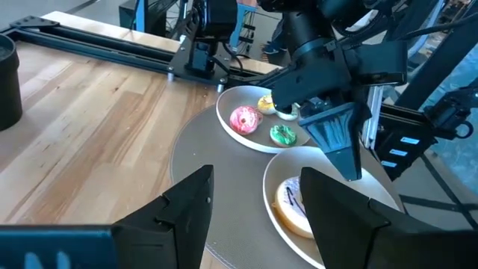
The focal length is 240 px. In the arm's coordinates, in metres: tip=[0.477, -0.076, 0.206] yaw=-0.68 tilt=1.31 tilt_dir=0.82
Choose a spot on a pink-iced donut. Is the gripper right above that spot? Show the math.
Pink-iced donut: pixel (246, 116)
Going straight down, the gripper lands: below the image
Gap right in the image: about 0.034 m
Gap up in the image: about 0.304 m
Image right, in the arm's axes = (cos(yaw), sin(yaw)) = (cos(-0.68), sin(-0.68)) = (0.778, -0.629)
Image up, in the arm's axes = (-sin(yaw), cos(yaw)) = (0.629, 0.778)
Move = gap right * image right + gap up * image up = 0.034 * (0.778, -0.629) + 0.304 * (0.629, 0.778) = (0.218, 0.215) m
Goal = tip + move = (0.477, -0.076) + (0.218, 0.215) = (0.695, 0.139) m
Distance to move = sqrt(0.218^2 + 0.215^2) = 0.306 m
Lined up (within 0.02 m)? 0.306 >= 0.02, so no
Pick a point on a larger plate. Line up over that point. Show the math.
Larger plate: pixel (299, 157)
Going straight down, the gripper lands: below the image
Gap right in the image: about 0.127 m
Gap up in the image: about 0.229 m
Image right, in the arm's axes = (cos(yaw), sin(yaw)) = (cos(-0.68), sin(-0.68)) = (0.778, -0.629)
Image up, in the arm's axes = (-sin(yaw), cos(yaw)) = (0.629, 0.778)
Move = gap right * image right + gap up * image up = 0.127 * (0.778, -0.629) + 0.229 * (0.629, 0.778) = (0.243, 0.098) m
Goal = tip + move = (0.477, -0.076) + (0.243, 0.098) = (0.720, 0.022) m
Distance to move = sqrt(0.243^2 + 0.098^2) = 0.262 m
Lined up already (within 0.02 m)? 0.262 >= 0.02, so no
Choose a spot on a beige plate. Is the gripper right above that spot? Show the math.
Beige plate: pixel (243, 96)
Going straight down, the gripper lands: below the image
Gap right in the image: about 0.030 m
Gap up in the image: about 0.404 m
Image right, in the arm's axes = (cos(yaw), sin(yaw)) = (cos(-0.68), sin(-0.68)) = (0.778, -0.629)
Image up, in the arm's axes = (-sin(yaw), cos(yaw)) = (0.629, 0.778)
Move = gap right * image right + gap up * image up = 0.030 * (0.778, -0.629) + 0.404 * (0.629, 0.778) = (0.277, 0.295) m
Goal = tip + move = (0.477, -0.076) + (0.277, 0.295) = (0.754, 0.219) m
Distance to move = sqrt(0.277^2 + 0.295^2) = 0.405 m
Lined up (within 0.02 m)? 0.405 >= 0.02, so no
